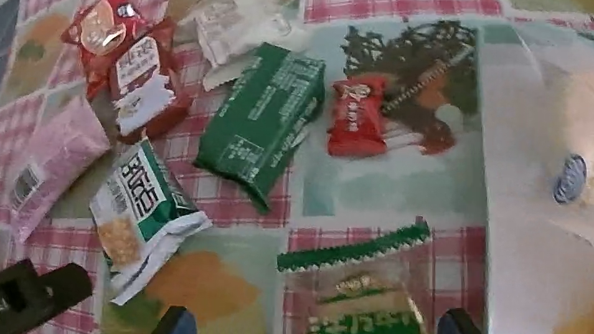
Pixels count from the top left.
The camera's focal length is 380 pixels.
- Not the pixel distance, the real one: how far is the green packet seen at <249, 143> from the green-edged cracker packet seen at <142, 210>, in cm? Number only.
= 6.4
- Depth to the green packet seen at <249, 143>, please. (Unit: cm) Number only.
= 17.3
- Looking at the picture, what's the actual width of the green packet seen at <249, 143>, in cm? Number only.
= 4.3
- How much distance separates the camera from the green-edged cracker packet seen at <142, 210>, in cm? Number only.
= 17.8
